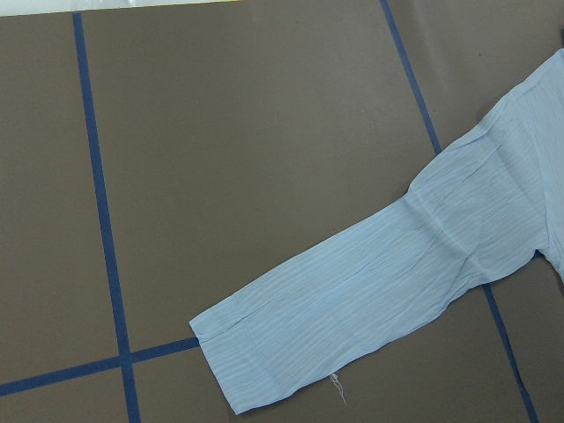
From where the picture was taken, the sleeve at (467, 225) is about 49 centimetres away.
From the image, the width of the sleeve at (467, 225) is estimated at 13 centimetres.
